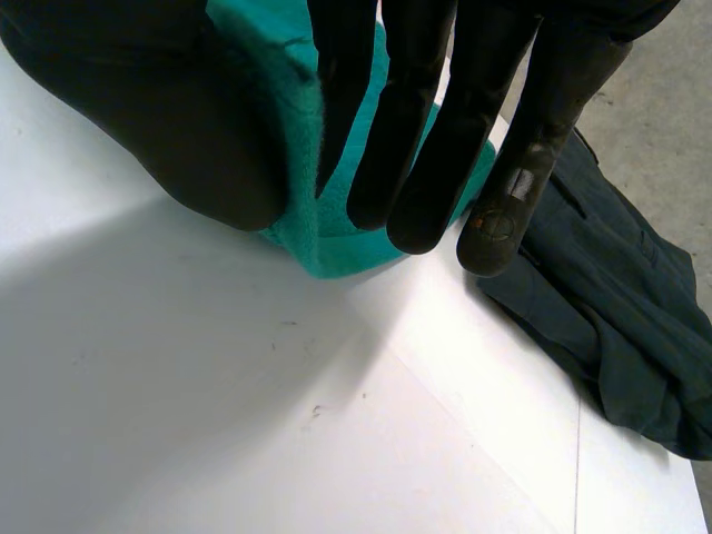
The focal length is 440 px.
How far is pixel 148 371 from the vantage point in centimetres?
12.5

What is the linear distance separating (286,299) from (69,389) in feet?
0.26

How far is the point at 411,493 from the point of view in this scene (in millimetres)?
158

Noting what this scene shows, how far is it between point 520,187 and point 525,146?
0.037 feet

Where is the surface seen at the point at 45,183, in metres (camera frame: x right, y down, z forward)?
(-0.097, -0.025, 0.137)

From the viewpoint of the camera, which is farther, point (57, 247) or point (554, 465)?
point (554, 465)

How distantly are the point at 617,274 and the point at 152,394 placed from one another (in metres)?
0.27

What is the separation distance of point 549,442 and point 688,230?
526mm

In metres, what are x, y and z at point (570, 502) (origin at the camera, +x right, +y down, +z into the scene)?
(0.108, 0.118, 0.214)

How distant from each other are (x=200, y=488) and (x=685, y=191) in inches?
26.98

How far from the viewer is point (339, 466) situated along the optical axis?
0.480 ft

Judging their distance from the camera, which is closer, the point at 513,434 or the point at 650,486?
the point at 513,434

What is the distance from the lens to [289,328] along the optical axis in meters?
0.17

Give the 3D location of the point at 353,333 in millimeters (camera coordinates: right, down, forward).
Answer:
(0, 29, 185)

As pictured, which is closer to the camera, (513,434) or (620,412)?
(513,434)

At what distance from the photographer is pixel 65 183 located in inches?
5.57

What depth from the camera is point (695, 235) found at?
0.59 meters

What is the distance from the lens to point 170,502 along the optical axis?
0.362 ft

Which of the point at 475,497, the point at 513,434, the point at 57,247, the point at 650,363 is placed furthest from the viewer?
the point at 650,363

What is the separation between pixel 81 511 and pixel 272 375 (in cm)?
6.4

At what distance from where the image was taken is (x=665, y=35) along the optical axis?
52.2 cm

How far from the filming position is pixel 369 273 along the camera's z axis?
0.22 meters

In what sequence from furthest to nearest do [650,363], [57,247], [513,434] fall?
[650,363], [513,434], [57,247]
